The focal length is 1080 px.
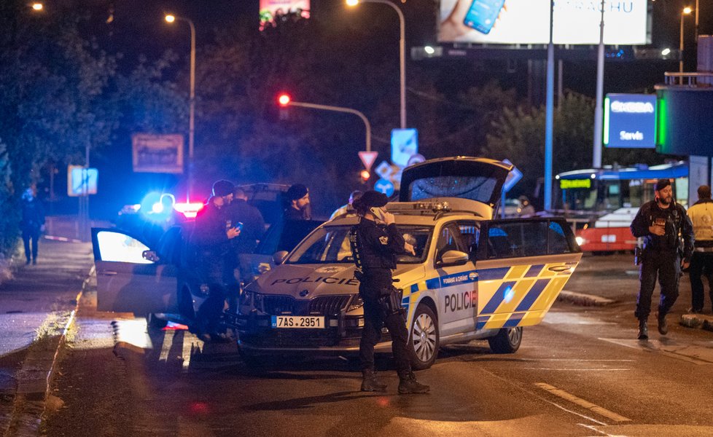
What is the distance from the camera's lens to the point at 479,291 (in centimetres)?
1141

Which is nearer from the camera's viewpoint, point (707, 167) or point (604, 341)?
point (604, 341)

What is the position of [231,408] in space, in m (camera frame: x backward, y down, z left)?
(-8.59, 1.52, 0.99)

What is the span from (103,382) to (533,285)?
4.66 m

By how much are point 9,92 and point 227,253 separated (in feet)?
41.6

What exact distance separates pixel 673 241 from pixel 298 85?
1849 inches

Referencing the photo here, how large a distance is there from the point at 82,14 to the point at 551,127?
529 inches

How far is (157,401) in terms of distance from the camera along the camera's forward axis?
899 centimetres

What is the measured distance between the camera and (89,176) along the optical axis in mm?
35750

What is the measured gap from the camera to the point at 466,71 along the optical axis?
74.6 meters

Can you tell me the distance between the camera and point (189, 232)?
13273mm

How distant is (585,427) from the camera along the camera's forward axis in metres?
7.70

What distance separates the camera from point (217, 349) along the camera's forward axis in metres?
12.4

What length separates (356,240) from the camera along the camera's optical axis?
9305 mm

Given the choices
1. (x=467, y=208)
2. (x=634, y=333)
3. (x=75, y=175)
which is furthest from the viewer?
(x=75, y=175)

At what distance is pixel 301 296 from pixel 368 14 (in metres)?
60.6

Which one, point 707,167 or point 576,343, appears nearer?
point 576,343

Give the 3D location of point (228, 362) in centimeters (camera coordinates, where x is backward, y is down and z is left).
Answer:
(-1128, 151, 134)

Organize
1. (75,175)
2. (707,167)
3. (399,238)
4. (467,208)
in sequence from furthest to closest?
(75,175) > (707,167) > (467,208) > (399,238)

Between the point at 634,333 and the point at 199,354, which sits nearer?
the point at 199,354

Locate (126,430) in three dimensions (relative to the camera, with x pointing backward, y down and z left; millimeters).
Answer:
(-7863, 1543, 1676)

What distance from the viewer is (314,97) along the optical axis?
59.5 metres

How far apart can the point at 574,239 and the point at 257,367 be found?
3.80 m
